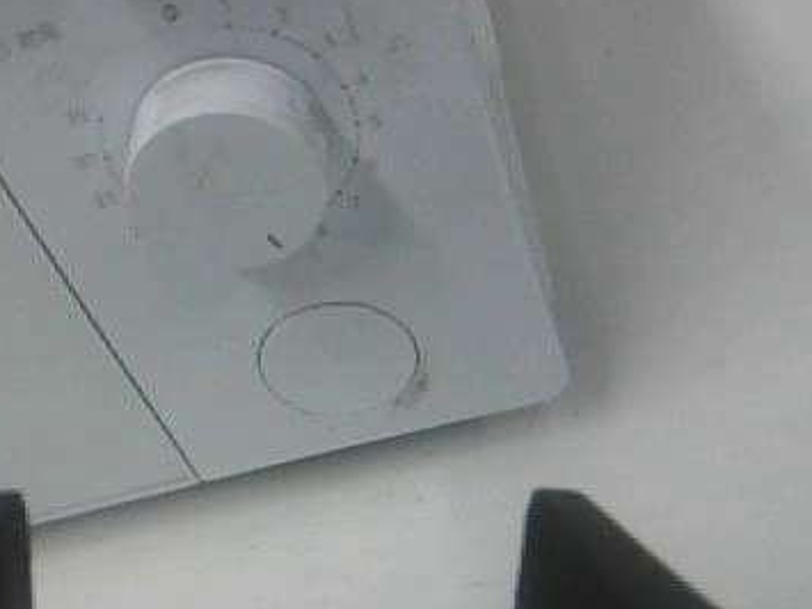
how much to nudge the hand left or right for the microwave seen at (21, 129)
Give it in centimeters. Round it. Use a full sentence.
The side offset from the fingertips to the microwave seen at (21, 129) works out to 5 cm to the left.
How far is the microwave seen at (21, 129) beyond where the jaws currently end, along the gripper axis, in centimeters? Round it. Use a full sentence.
To be level with the microwave seen at (21, 129), the gripper must still advance 12 cm.
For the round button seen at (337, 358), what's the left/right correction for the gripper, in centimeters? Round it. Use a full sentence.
The lateral offset of the round button seen at (337, 358) from the gripper fingertips is 2 cm to the right.
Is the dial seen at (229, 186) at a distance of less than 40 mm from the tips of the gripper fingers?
Nope
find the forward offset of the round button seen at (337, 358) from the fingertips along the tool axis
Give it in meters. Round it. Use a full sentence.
Only counting the approach direction, the round button seen at (337, 358) is forward of the fingertip plane by 0.13 m.
